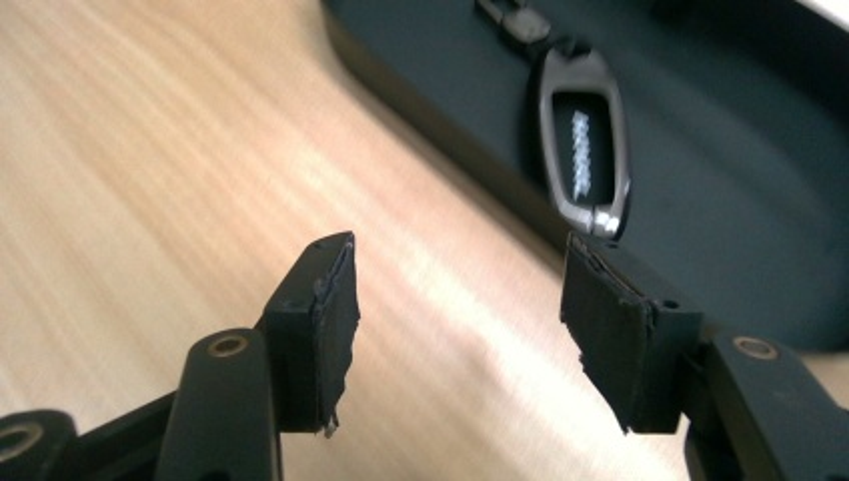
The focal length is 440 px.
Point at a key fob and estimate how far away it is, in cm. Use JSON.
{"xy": [573, 95], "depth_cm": 18.6}
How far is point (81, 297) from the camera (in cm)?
16.6
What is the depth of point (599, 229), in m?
0.16
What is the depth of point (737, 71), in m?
0.21
